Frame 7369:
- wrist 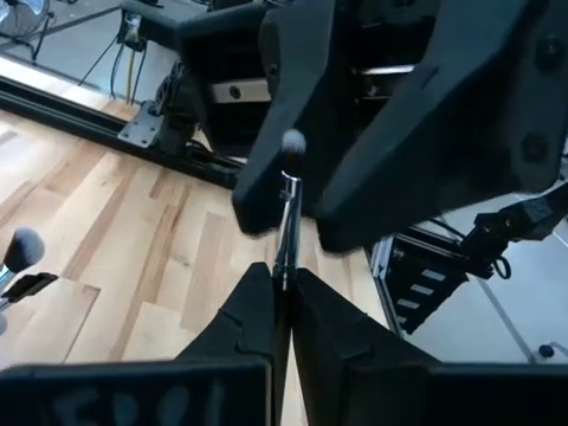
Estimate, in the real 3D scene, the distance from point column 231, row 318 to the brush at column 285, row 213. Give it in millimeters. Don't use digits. twenty-nine millimetres
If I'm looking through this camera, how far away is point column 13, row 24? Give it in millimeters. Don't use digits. two thousand eight hundred fifteen millimetres
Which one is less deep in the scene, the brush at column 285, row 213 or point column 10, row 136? the brush at column 285, row 213
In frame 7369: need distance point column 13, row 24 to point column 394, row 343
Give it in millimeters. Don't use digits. three thousand seven hundred ninety-five millimetres
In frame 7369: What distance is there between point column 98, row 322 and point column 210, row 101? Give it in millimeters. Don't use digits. two hundred seventy-seven millimetres
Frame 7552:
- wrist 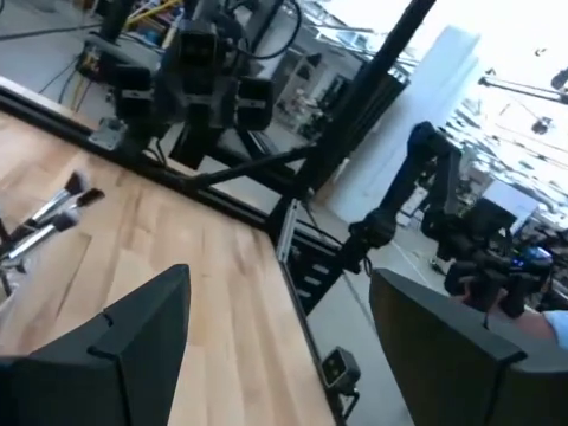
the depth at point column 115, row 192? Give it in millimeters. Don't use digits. six hundred twenty-seven millimetres
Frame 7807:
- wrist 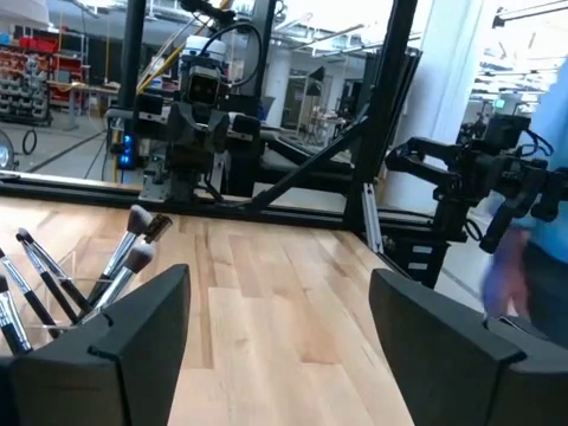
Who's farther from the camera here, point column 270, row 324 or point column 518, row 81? point column 518, row 81
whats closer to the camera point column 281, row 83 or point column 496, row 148 point column 496, row 148
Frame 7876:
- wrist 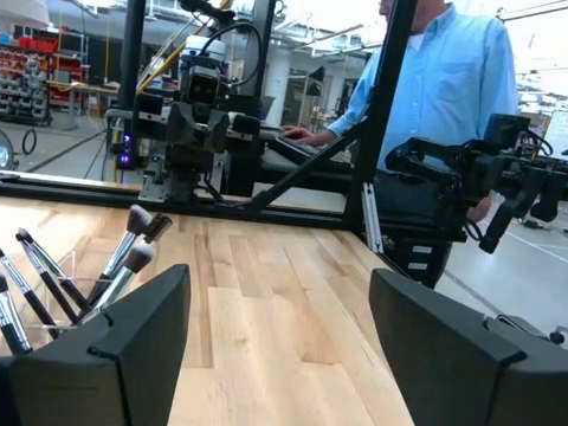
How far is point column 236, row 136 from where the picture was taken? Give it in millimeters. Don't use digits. five hundred ninety-six millimetres
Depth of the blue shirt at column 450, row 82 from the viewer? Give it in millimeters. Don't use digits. nine hundred fifty-seven millimetres
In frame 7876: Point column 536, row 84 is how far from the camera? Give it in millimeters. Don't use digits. four thousand five hundred five millimetres
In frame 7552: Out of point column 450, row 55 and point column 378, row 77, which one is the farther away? point column 450, row 55
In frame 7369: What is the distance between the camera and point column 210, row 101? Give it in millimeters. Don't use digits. one hundred seventy-four millimetres
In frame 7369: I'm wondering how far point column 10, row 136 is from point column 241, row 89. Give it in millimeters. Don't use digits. five hundred sixteen millimetres
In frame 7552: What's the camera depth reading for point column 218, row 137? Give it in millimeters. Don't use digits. one thousand one hundred thirty millimetres
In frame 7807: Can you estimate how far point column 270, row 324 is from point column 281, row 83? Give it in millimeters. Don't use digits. four thousand four hundred sixty-five millimetres
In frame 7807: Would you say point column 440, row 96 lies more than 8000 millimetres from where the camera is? no
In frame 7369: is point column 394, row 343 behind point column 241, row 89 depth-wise no
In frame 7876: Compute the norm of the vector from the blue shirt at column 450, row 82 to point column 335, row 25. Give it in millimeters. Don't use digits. three thousand seven hundred eighty-two millimetres
